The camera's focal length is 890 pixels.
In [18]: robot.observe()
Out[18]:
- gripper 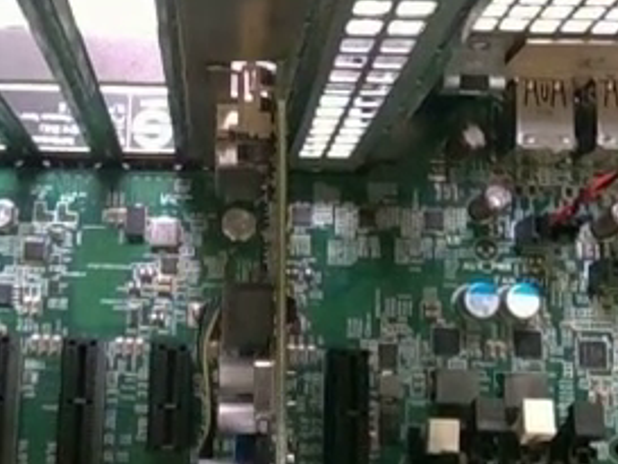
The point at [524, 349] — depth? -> 8.6 inches
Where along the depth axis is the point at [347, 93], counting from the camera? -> 6.6 inches
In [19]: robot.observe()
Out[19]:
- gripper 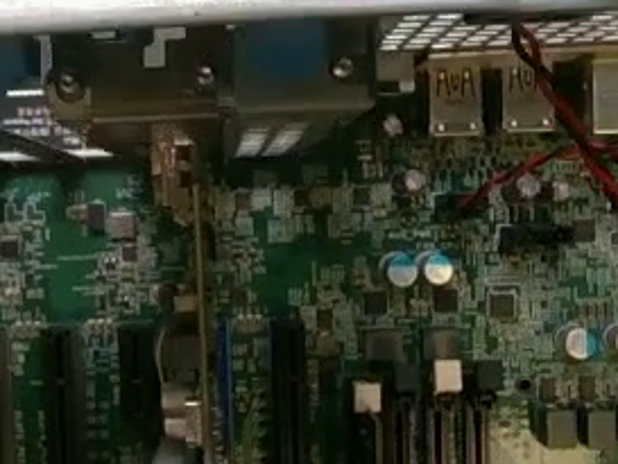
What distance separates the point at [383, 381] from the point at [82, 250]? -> 3.4 inches
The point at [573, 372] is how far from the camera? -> 9.9 inches
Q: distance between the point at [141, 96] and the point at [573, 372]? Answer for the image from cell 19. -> 6.4 inches
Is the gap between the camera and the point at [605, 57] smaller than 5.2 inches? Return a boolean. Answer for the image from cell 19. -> false
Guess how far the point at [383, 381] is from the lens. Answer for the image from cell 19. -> 9.3 inches
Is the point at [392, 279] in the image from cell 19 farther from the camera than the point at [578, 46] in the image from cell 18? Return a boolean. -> true
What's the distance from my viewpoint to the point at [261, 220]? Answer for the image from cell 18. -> 8.6 inches
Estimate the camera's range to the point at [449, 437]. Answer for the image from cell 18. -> 7.6 inches
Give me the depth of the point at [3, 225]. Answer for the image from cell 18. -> 8.3 inches
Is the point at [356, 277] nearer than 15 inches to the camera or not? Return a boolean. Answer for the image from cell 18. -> true
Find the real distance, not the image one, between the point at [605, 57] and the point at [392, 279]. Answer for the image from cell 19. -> 2.9 inches
